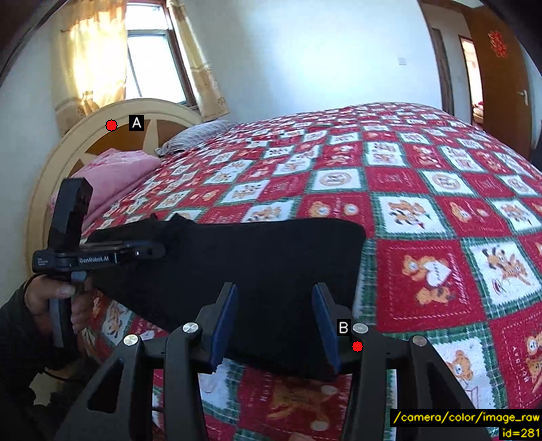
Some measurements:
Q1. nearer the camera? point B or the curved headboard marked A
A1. Point B.

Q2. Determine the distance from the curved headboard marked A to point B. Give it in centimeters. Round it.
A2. 153 cm.

